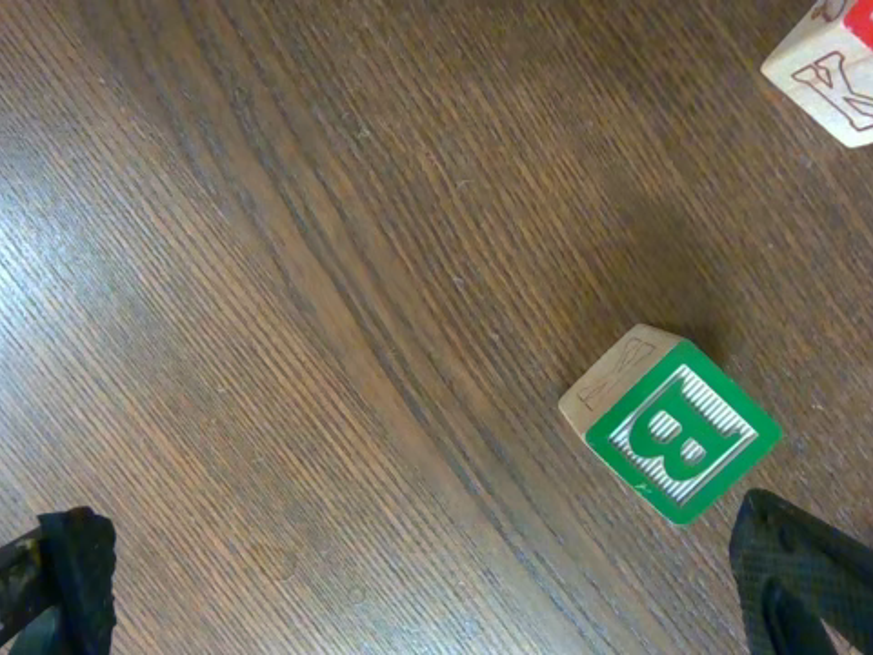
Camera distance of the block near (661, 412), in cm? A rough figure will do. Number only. 16
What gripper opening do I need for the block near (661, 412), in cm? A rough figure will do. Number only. 5
